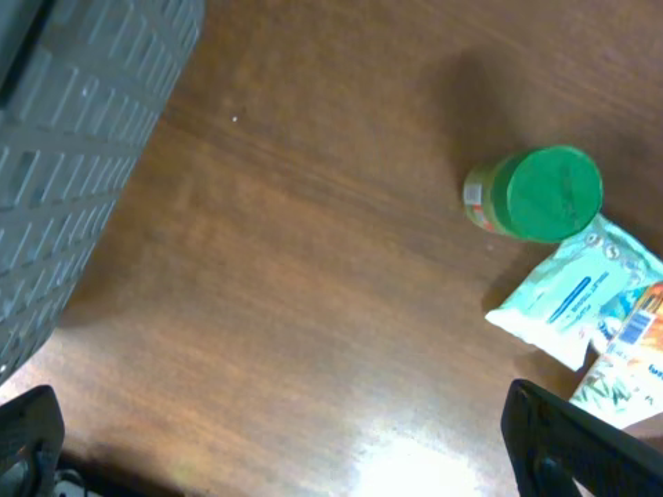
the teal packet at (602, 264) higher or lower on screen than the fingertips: Higher.
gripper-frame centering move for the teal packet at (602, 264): Right: 24.6 cm, down: 9.0 cm.
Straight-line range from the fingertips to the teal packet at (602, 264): 35.2 cm.
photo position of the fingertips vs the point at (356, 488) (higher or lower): Higher.
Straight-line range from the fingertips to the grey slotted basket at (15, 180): 14.5 cm.
